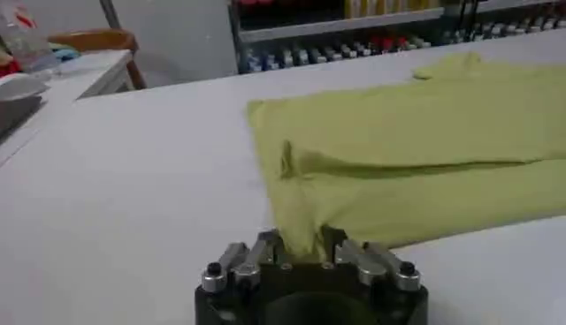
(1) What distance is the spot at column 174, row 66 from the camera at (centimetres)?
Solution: around 175.9 cm
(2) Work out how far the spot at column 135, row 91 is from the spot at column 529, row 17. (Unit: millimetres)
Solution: around 1983 mm
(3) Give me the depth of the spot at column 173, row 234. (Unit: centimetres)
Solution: around 24.9 cm
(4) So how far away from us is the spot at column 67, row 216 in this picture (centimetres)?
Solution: around 27.9 cm
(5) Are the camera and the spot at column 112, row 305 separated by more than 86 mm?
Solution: yep
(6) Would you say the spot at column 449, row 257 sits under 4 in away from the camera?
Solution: nope
